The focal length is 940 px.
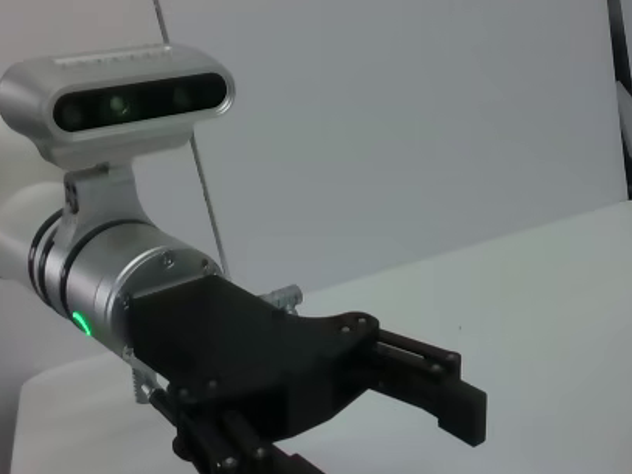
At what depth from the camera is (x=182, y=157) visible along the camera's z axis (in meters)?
0.802

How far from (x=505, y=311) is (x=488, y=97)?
9.34 inches

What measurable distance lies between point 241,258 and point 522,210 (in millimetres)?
274

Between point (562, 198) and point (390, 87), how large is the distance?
8.31 inches

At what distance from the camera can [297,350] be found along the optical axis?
0.378 meters

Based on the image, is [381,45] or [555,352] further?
[381,45]

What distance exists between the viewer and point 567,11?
0.852 m

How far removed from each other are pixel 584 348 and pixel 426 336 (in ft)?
0.410

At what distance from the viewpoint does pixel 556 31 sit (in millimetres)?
855

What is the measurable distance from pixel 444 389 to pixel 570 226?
53.7cm

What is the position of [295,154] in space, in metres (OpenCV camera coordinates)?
(-0.018, -0.072, 0.822)

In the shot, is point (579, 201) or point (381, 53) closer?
point (381, 53)

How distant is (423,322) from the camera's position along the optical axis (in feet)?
2.358

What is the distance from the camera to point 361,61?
2.676 ft

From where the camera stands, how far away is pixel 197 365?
37.1cm

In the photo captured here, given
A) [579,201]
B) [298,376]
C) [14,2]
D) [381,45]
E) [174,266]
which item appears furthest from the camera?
[579,201]

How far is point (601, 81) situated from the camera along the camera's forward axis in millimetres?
880

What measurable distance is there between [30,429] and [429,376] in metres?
0.403

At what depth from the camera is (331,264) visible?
85.5cm

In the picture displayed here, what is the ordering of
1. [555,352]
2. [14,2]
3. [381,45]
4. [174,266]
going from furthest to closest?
1. [381,45]
2. [14,2]
3. [555,352]
4. [174,266]

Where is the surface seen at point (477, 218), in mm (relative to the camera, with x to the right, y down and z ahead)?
(153, -18, 881)

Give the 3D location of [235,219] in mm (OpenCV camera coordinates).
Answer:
(-70, -15, 824)
